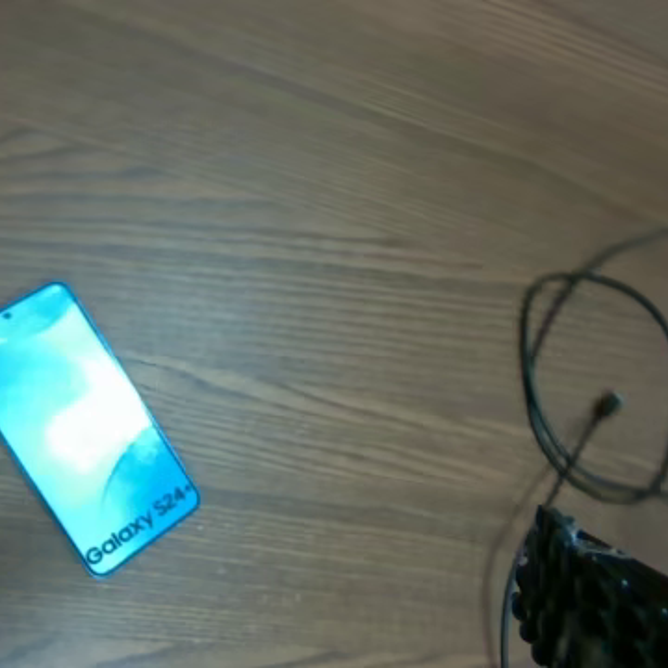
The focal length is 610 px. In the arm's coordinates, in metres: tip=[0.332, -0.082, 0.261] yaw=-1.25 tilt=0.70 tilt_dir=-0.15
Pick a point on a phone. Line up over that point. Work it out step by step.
Phone: pixel (45, 377)
Going straight down, the gripper lands at: (74, 461)
Gap right in the image: about -0.017 m
Gap up in the image: about 0.046 m
Image right, in the arm's axes = (cos(yaw), sin(yaw)) = (cos(-1.25), sin(-1.25)) = (0.315, -0.949)
Image up, in the arm's axes = (-sin(yaw), cos(yaw)) = (0.949, 0.315)
Move = gap right * image right + gap up * image up = -0.017 * (0.315, -0.949) + 0.046 * (0.949, 0.315) = (0.038, 0.031) m
Target = tip + move = (0.332, -0.082) + (0.038, 0.031) = (0.370, -0.051) m
Distance to move = sqrt(0.038^2 + 0.031^2) = 0.049 m
Lined up before the move (within 0.02 m)? 0.049 >= 0.02, so no
